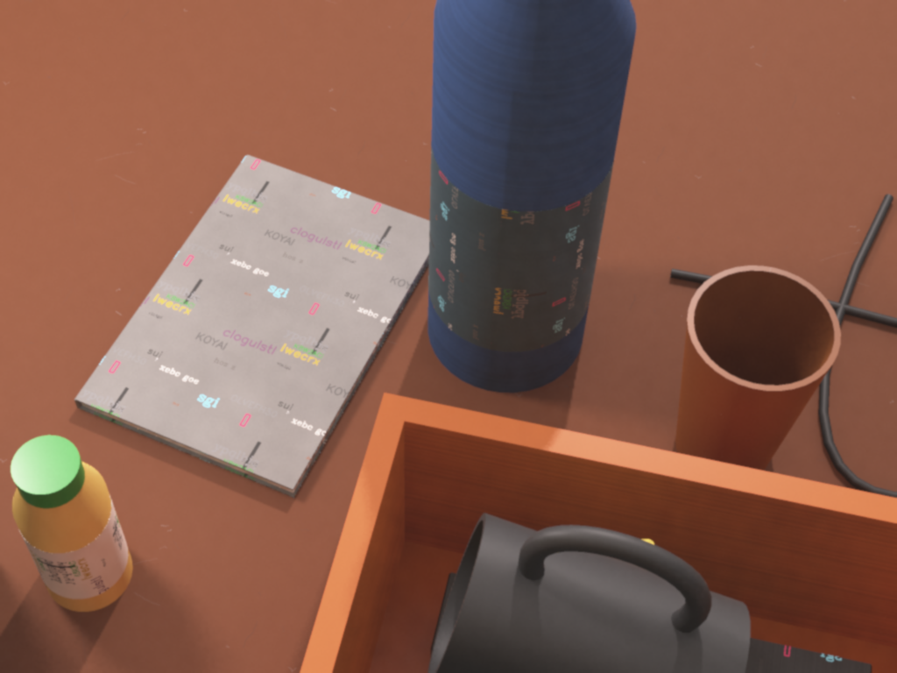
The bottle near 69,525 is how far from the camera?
roughly 0.662 meters
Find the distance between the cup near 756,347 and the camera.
roughly 0.759 meters
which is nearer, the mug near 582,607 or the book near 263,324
the mug
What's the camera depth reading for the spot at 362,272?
roughly 0.838 meters
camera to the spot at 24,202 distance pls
roughly 0.873 meters
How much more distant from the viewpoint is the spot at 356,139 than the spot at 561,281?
roughly 0.176 meters
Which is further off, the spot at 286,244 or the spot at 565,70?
the spot at 286,244
